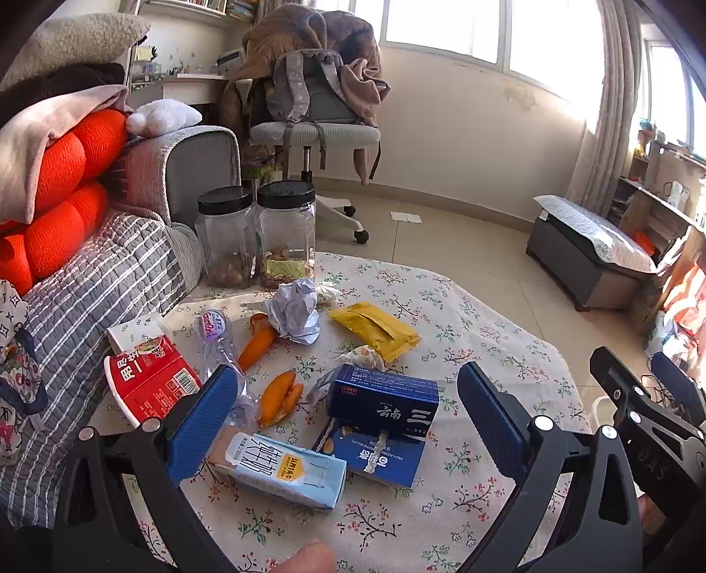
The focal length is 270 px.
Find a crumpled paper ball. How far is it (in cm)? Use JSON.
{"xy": [296, 309], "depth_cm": 33.6}
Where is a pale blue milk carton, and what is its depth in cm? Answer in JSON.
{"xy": [283, 467], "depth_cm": 19.4}
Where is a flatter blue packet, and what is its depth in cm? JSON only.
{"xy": [375, 454], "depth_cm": 22.4}
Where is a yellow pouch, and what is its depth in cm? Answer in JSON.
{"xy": [375, 326], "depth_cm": 34.6}
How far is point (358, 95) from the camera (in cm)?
84.2
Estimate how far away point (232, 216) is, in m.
0.372
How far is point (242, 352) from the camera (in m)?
0.331
